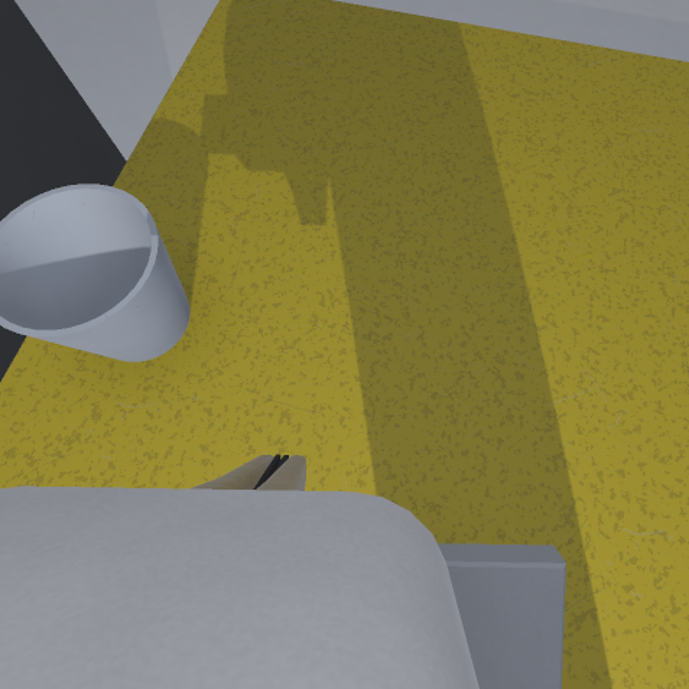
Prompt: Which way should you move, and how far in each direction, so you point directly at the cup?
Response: Left: 14.1 centimetres; up: 6.5 centimetres

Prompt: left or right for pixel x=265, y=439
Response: Left

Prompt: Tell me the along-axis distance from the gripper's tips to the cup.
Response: About 12.8 centimetres

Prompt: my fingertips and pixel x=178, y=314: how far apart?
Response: About 15.6 centimetres

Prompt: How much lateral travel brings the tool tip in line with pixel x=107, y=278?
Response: Left: 13.5 centimetres

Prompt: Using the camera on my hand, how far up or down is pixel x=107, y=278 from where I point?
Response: Up: 6.4 centimetres

